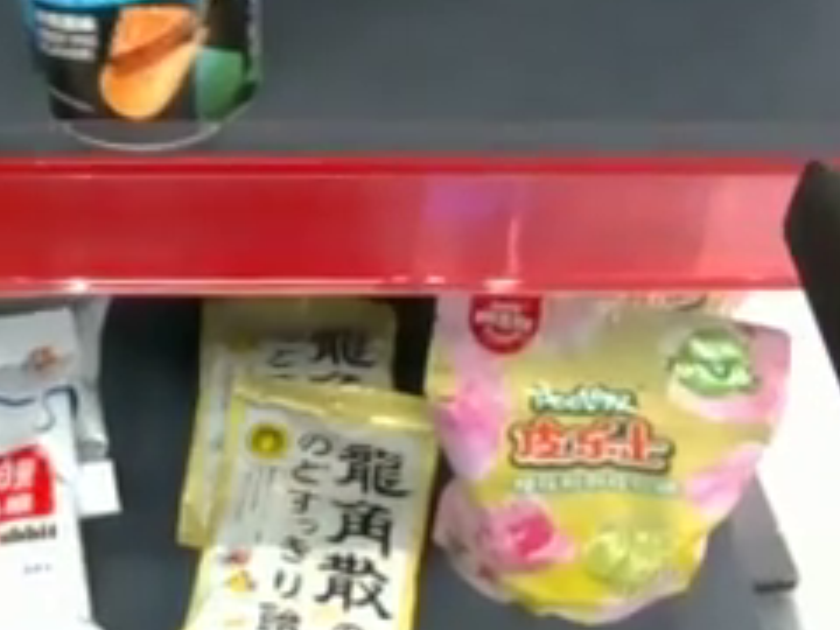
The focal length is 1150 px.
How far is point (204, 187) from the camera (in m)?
0.308
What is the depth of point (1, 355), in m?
0.719
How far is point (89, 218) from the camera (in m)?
0.313
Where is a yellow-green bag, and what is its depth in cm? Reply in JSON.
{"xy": [603, 453], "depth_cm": 58.1}
